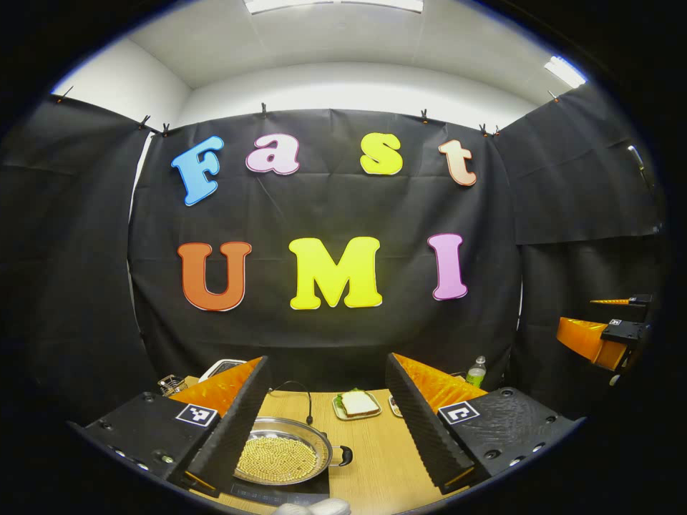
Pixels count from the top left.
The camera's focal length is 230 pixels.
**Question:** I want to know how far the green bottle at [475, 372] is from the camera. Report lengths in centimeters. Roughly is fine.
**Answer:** 51 centimeters

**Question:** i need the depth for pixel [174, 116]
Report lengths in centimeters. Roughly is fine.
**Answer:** 78 centimeters

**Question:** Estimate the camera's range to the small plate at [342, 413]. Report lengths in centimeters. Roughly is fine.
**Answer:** 54 centimeters

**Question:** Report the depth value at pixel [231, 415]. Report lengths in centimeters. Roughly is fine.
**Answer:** 6 centimeters

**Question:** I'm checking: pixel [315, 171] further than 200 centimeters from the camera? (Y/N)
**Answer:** N

